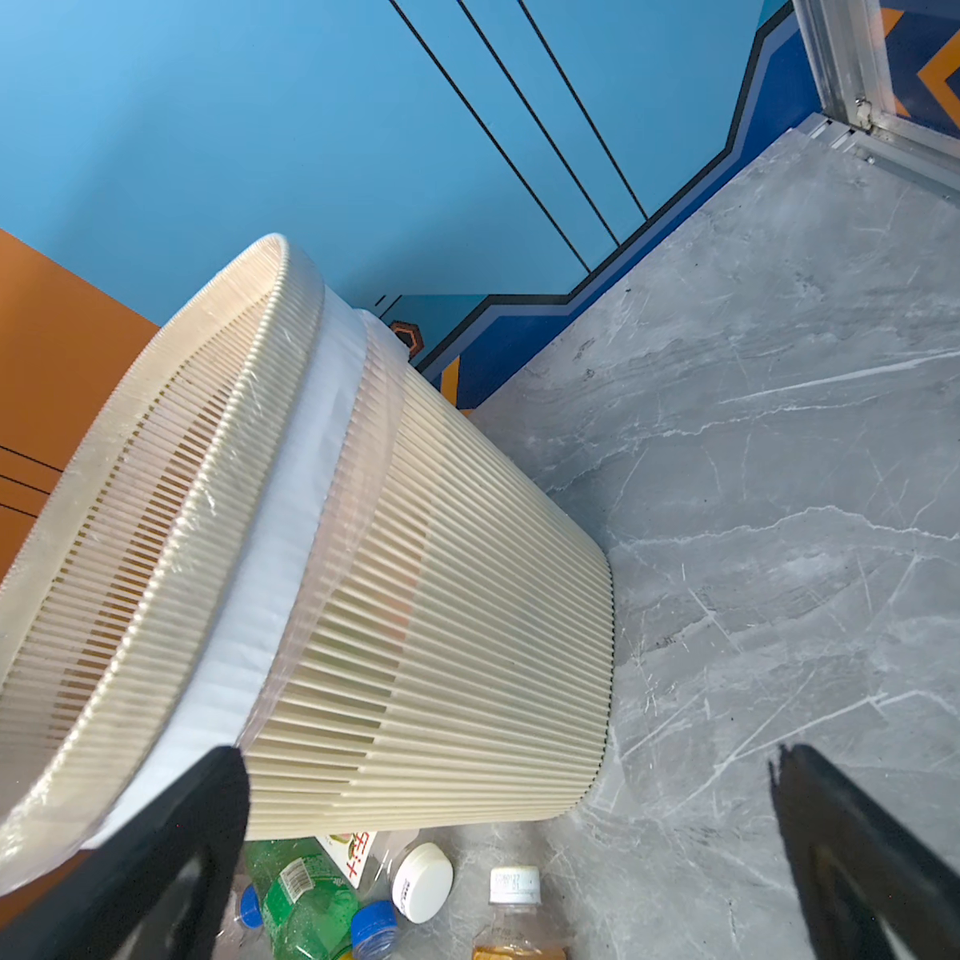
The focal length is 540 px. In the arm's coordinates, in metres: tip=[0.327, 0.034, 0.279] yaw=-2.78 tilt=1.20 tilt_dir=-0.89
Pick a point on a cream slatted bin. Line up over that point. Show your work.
Cream slatted bin: at (295, 578)
Where the gripper would land: (842, 835)
Offset right in the picture ≈ -0.098 m
Offset up in the picture ≈ 0.066 m
Picture right, in the arm's axes = (cos(yaw), sin(yaw)) = (cos(-2.78), sin(-2.78)) = (-0.935, -0.354)
Picture up, in the arm's axes = (-sin(yaw), cos(yaw)) = (0.354, -0.935)
Move = offset right * picture right + offset up * picture up = -0.098 * (-0.935, -0.354) + 0.066 * (0.354, -0.935) = (0.115, -0.027) m
Goal = tip + move = (0.327, 0.034) + (0.115, -0.027) = (0.442, 0.007) m
Distance to move = sqrt(0.115^2 + (-0.027)^2) = 0.118 m
Already lined up (within 0.02 m)? 0.118 >= 0.02, so no
